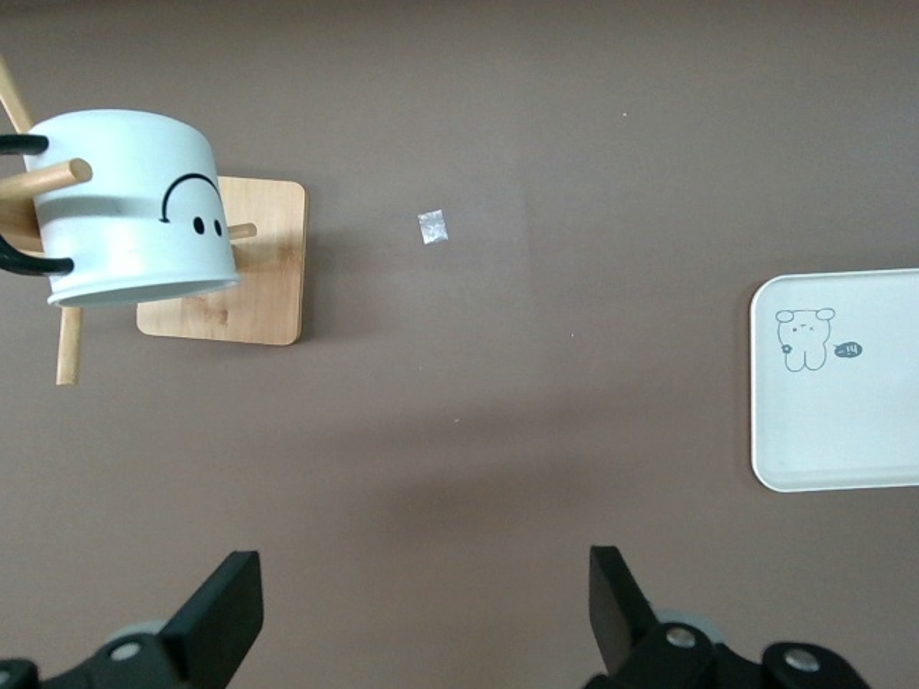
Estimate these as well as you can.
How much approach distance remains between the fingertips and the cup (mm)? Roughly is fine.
Around 114 mm

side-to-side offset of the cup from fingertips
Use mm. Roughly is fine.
Left 151 mm

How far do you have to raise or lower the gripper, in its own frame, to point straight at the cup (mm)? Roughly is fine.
Up 108 mm

